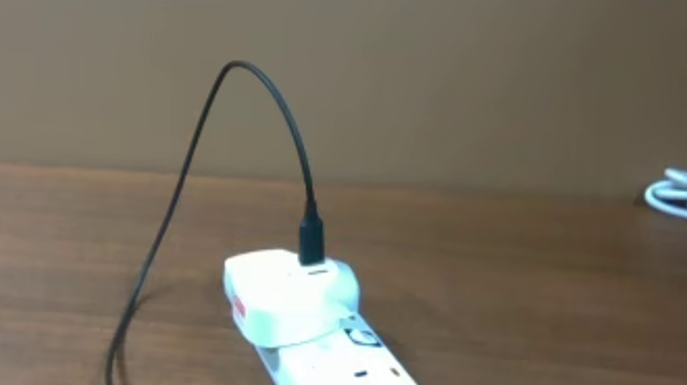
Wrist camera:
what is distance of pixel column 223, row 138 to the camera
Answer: 62.5 centimetres.
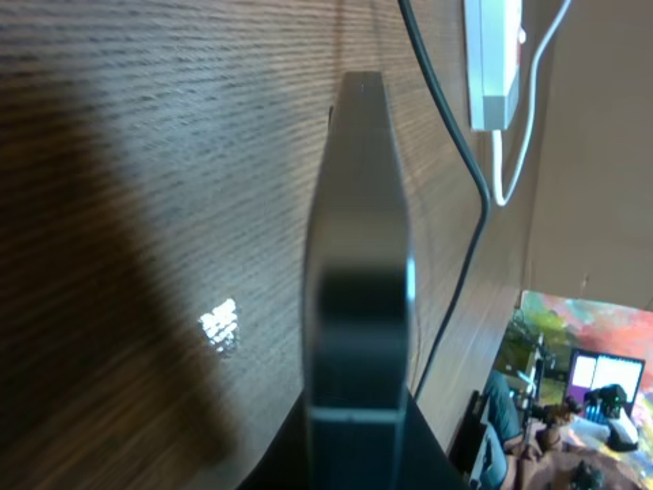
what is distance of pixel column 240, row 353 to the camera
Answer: 13.1 centimetres.
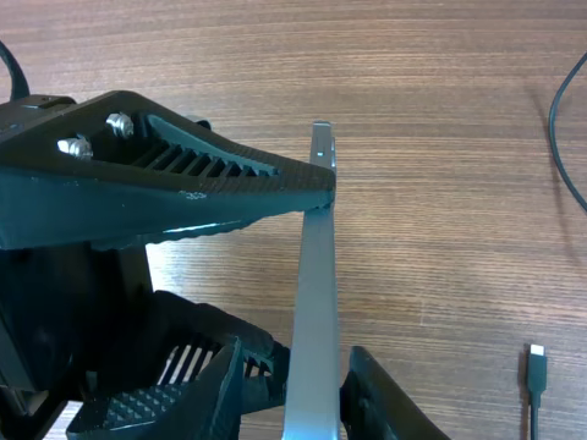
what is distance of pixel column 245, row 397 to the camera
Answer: 13.2 centimetres.
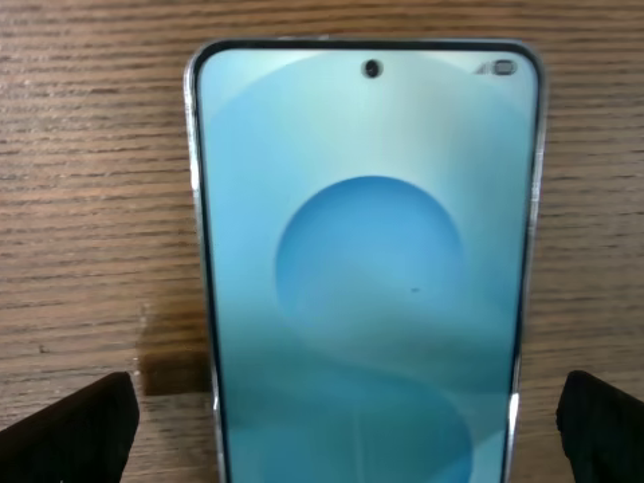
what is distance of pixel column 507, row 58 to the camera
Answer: 8.4 centimetres.
